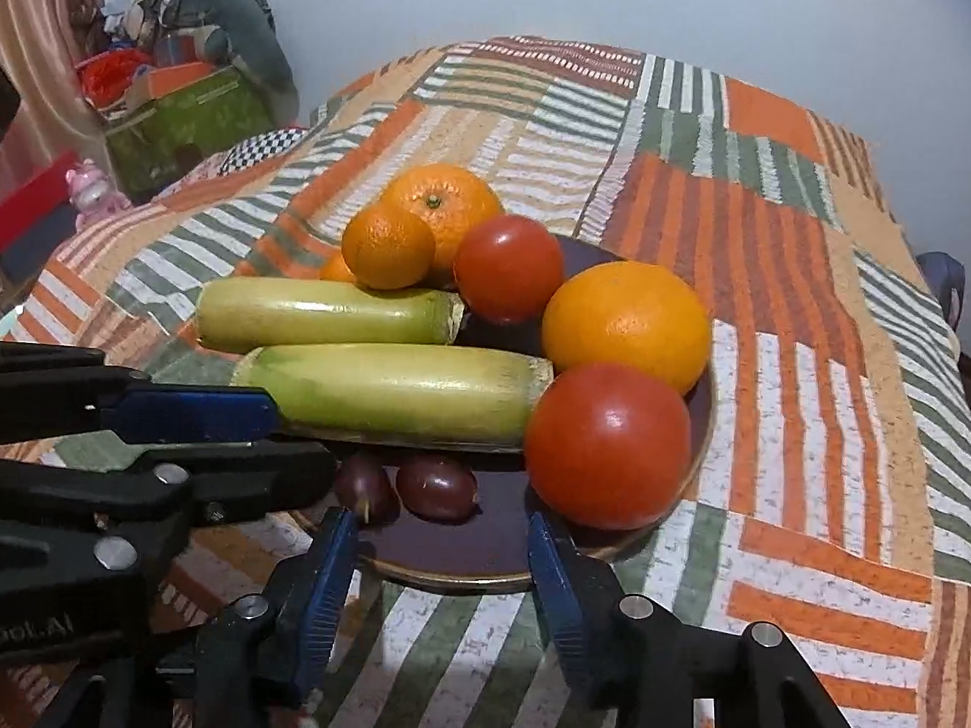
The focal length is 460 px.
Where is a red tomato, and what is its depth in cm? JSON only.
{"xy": [508, 266], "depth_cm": 16.3}
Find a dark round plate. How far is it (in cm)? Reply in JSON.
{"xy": [483, 552], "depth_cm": 13.4}
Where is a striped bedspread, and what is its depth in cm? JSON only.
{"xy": [814, 449], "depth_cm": 14.3}
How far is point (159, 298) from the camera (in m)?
0.26
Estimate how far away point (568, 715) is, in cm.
10.3
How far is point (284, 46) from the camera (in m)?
1.09
